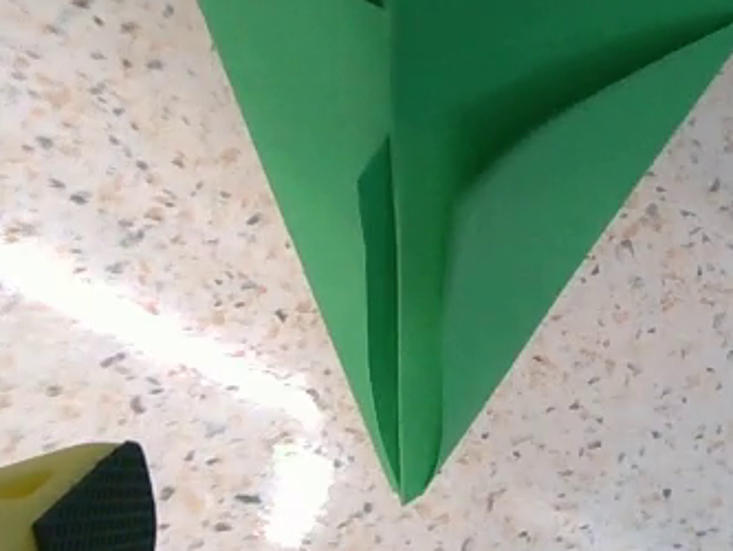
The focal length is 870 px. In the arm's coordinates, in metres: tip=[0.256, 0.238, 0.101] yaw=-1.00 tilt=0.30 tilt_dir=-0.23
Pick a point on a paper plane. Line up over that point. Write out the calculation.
Paper plane: at (485, 47)
Going straight down, the gripper lands at: (364, 240)
Gap right in the picture: about 0.027 m
Gap up in the picture: about 0.036 m
Picture right, in the arm's axes = (cos(yaw), sin(yaw)) = (cos(-1.00), sin(-1.00)) = (0.540, -0.841)
Picture up, in the arm's axes = (-sin(yaw), cos(yaw)) = (0.841, 0.540)
Move = gap right * picture right + gap up * picture up = 0.027 * (0.540, -0.841) + 0.036 * (0.841, 0.540) = (0.045, -0.003) m
Goal = tip + move = (0.256, 0.238) + (0.045, -0.003) = (0.301, 0.235) m
Length of the move = sqrt(0.045^2 + (-0.003)^2) = 0.045 m
Lined up before the move (within 0.02 m)? 0.045 >= 0.02, so no
